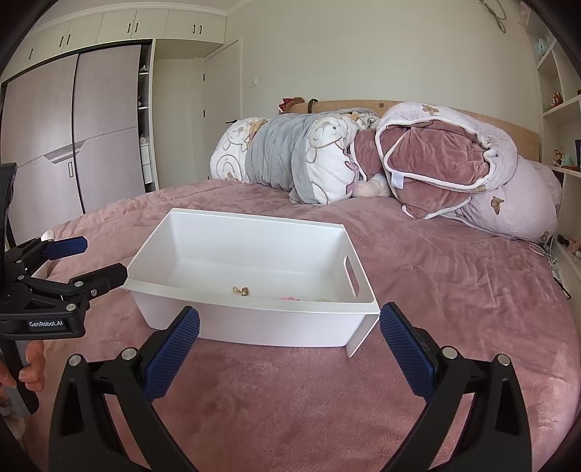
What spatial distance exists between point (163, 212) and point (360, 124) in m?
0.947

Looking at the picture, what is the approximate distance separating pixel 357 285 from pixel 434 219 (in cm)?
59.7

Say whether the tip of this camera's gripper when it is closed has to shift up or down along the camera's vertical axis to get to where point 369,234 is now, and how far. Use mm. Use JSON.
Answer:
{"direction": "up", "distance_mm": 55}

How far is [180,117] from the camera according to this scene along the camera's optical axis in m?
2.280

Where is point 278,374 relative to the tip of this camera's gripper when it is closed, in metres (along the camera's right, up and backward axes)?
(-0.015, -0.122, -0.104)

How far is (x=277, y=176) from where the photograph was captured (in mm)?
1017

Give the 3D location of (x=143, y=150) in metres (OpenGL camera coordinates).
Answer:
(-1.470, 0.915, -1.755)

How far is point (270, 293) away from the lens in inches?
13.78

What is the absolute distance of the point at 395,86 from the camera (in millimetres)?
1021

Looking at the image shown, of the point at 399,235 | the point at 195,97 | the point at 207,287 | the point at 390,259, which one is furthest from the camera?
the point at 195,97

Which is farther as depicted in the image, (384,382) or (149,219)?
(149,219)

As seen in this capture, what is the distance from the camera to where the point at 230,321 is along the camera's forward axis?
0.754ft

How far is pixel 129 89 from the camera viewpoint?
133.5 centimetres

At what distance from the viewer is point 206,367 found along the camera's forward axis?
0.225m

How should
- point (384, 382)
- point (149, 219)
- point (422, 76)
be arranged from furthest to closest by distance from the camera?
point (422, 76) → point (149, 219) → point (384, 382)

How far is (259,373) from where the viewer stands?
0.754 feet

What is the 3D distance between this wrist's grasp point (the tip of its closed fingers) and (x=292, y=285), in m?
0.247

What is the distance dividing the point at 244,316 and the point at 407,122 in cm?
86.9

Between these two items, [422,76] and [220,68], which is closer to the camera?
[422,76]

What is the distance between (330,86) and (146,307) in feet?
5.538

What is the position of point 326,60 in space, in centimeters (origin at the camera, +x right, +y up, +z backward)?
(26.8, 133.5, -122.9)

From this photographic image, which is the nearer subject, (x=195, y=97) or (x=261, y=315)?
(x=261, y=315)

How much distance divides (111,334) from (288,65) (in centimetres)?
203.7

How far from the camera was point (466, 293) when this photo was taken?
0.354 metres

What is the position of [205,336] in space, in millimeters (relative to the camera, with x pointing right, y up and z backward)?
(-109, -121, -253)

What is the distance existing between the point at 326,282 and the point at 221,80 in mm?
2711

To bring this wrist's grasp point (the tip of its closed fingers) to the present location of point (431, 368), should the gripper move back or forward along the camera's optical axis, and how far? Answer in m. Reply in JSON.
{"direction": "back", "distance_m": 0.071}
